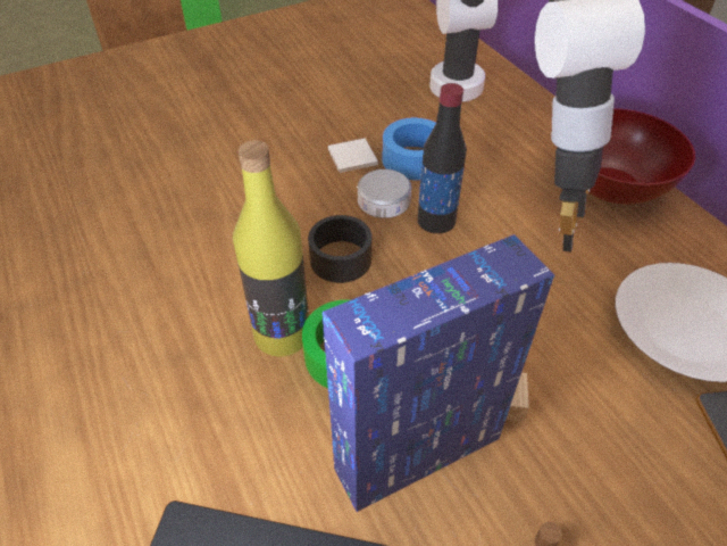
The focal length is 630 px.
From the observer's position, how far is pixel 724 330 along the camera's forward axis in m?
0.844

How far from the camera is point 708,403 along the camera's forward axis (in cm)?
76.7

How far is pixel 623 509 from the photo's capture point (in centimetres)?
68.9

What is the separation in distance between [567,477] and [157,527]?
0.449 m

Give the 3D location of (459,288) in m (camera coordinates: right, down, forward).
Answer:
(0.078, 0.012, 0.518)

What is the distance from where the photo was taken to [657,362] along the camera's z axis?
2.675 feet

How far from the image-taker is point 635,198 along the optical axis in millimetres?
952

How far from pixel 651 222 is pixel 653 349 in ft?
0.848

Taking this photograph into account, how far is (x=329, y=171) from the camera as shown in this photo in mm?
1072

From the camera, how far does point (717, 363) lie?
0.807 m

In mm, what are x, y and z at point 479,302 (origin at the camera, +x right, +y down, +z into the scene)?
(93, 23, 509)

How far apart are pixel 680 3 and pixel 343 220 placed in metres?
0.635

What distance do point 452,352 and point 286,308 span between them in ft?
0.900

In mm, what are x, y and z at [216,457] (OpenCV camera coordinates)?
(-170, 213, 724)

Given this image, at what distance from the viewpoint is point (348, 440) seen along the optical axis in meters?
0.590

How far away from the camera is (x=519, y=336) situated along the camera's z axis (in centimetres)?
57.7
